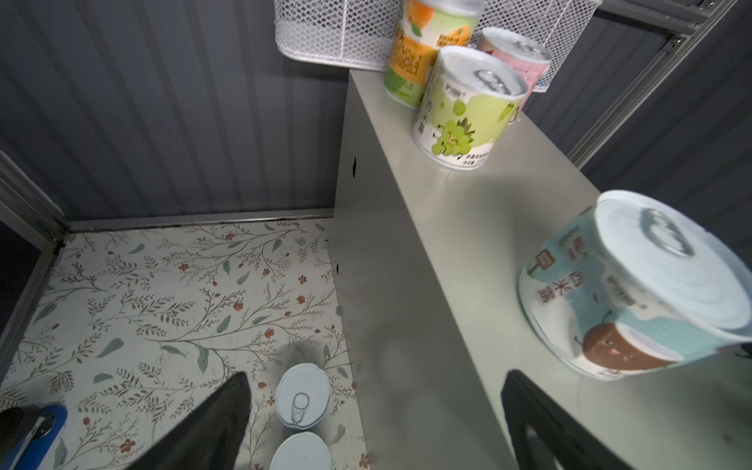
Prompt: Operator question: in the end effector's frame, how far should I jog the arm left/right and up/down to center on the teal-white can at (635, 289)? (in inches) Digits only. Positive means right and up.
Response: +4.2, +0.8

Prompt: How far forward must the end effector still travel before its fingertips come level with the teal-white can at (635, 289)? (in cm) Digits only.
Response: 2.5

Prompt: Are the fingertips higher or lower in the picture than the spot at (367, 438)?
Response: higher

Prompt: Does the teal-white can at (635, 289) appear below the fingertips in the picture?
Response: no

